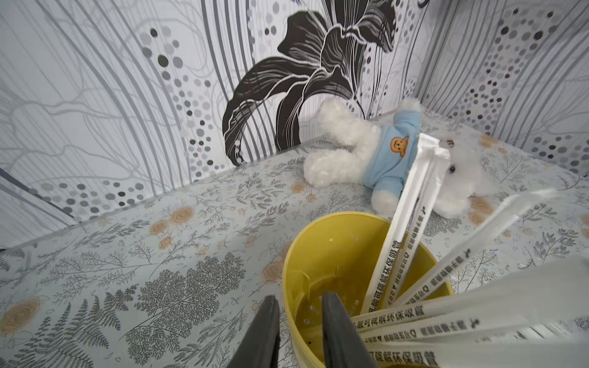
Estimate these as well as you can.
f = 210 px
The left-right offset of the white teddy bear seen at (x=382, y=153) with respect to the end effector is one hundred fifty-two millimetres right.
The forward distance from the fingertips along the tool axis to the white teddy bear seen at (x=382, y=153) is two hundred ninety-seven millimetres.
